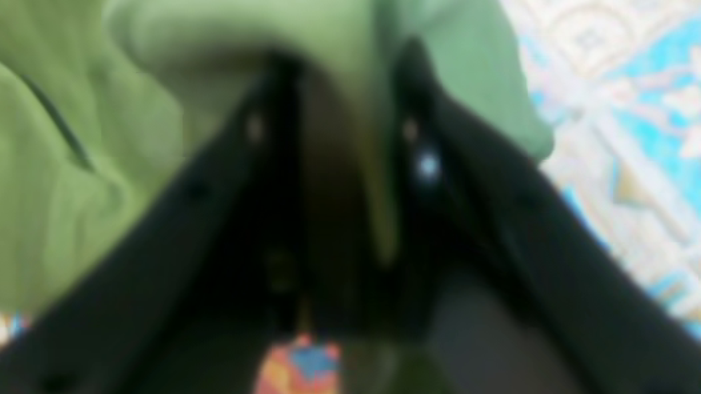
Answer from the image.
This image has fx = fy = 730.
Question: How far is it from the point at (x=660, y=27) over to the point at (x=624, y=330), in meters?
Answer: Approx. 0.262 m

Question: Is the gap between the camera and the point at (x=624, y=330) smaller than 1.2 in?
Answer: No

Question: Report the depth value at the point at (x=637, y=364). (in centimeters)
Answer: Approx. 6.2 cm

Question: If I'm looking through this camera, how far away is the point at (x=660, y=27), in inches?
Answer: Approx. 11.5 in

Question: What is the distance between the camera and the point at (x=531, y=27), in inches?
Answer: Approx. 12.2 in

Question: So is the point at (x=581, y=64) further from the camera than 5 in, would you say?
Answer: Yes

